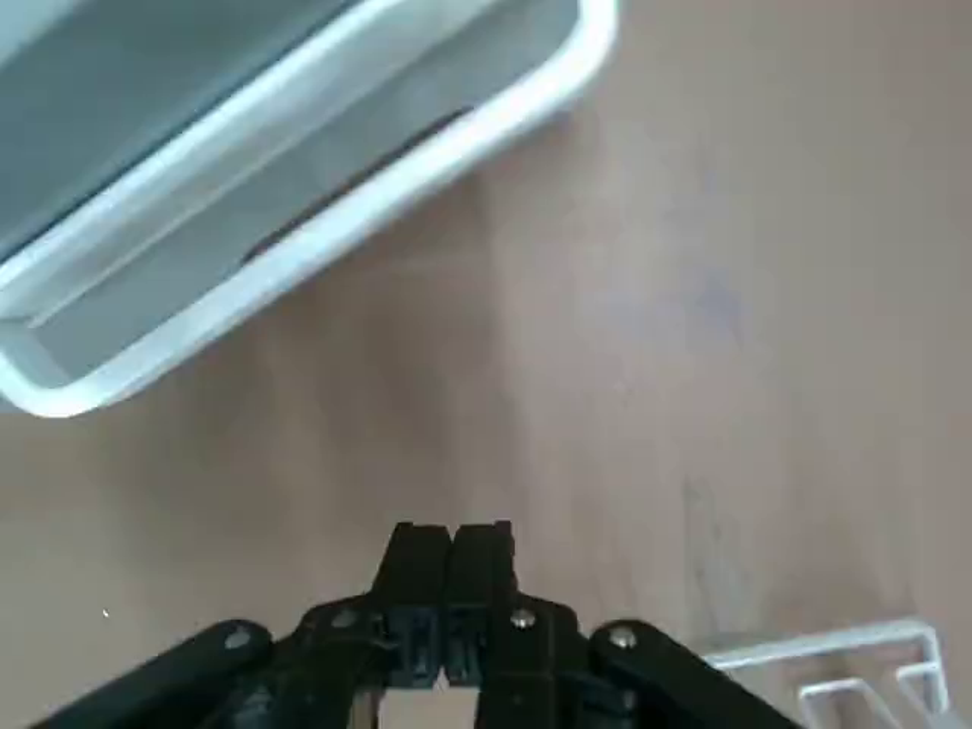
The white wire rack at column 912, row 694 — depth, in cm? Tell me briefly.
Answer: Roughly 40.1 centimeters.
